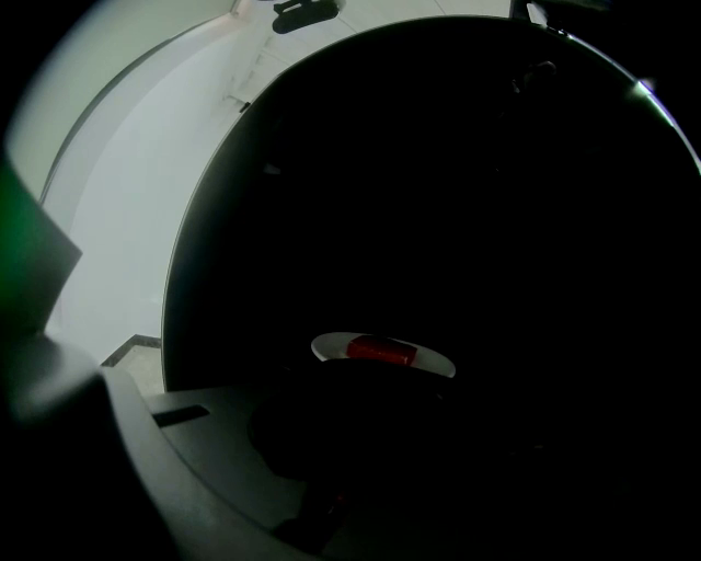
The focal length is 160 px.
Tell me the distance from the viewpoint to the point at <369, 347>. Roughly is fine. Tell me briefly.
The estimated depth of the point at <369, 347> from the camera is 0.15 m.
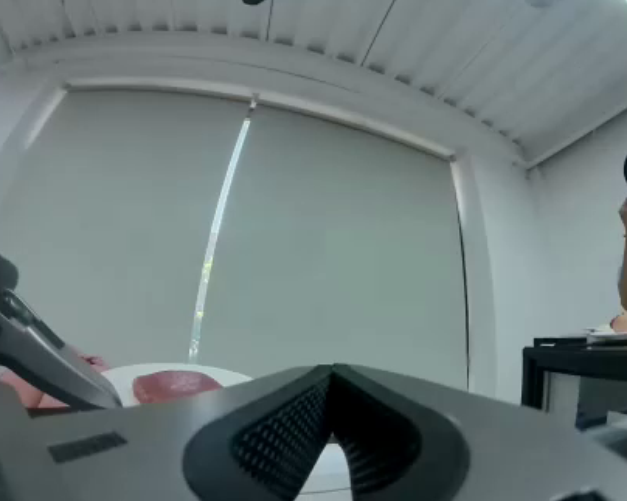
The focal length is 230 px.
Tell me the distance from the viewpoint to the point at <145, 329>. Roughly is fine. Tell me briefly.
The estimated depth of the point at <145, 329> from the camera is 1.07 m.
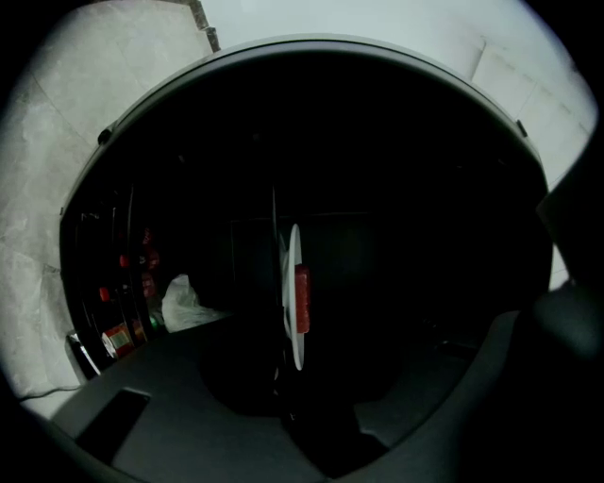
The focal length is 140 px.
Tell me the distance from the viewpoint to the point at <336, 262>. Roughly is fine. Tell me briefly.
The estimated depth of the point at <336, 262> from the camera is 0.30 m.
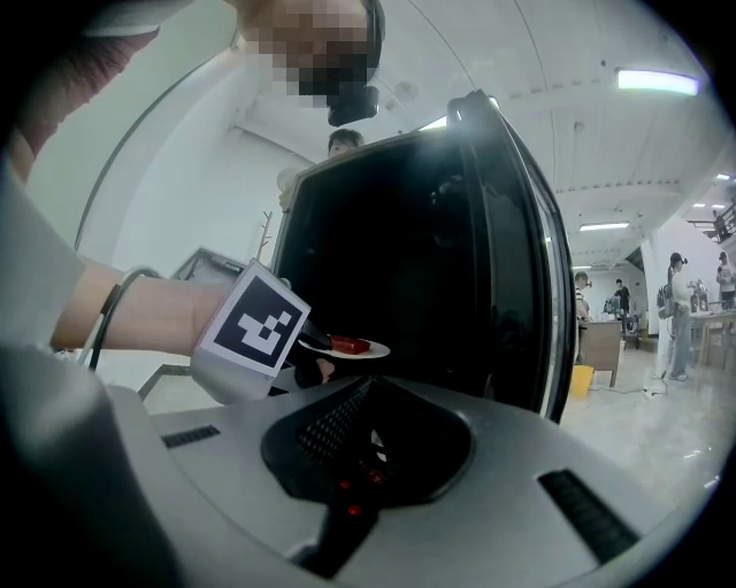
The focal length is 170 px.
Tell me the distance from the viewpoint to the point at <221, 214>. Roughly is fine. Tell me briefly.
The estimated depth of the point at <221, 214> from the camera is 1.34 m.
